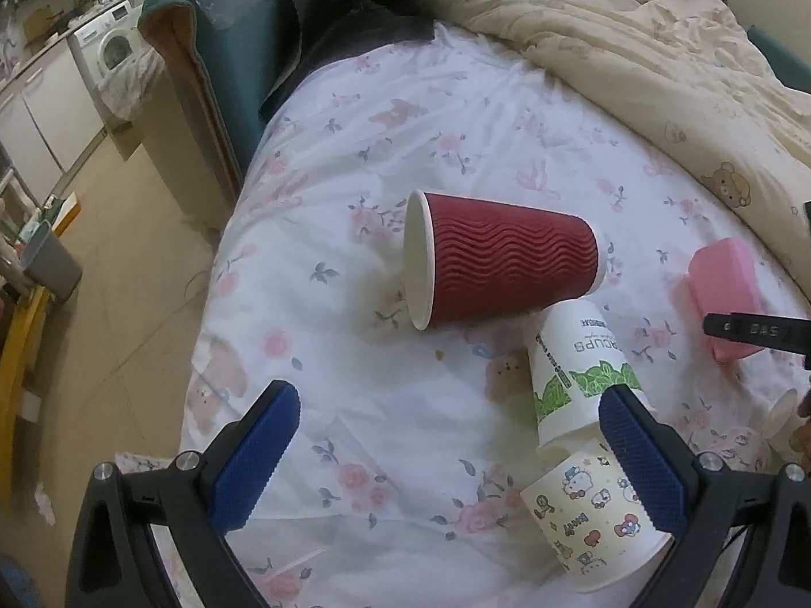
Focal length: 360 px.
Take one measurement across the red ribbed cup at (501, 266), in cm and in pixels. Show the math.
True size ≈ 7.1 cm
Opposite edges: (501, 203), (501, 318)
Size in pixels = 318 - 203 = 115 px
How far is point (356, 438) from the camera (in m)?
0.19
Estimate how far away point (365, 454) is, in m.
0.19
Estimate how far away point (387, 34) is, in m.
0.51
